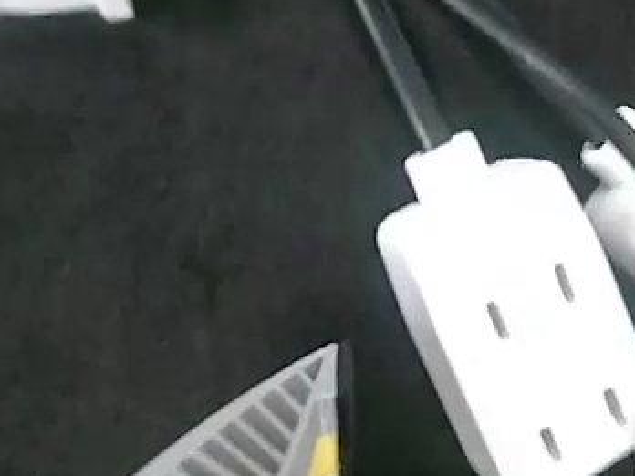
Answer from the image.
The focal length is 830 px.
What's the distance from my viewpoint to pixel 362,283? Roughly is fine. -> 14cm
Measure how far pixel 95,462 and pixel 75,137 are from each other. Roughly is fine. -> 5cm
How far back from the lens is pixel 292,212? Roughly is fine. -> 13cm
Would you say pixel 225,378 sits under 8.1cm away from the camera? (yes/no) -> No
Would you say pixel 141,294 lies more than 27cm from where the camera is? (yes/no) -> No
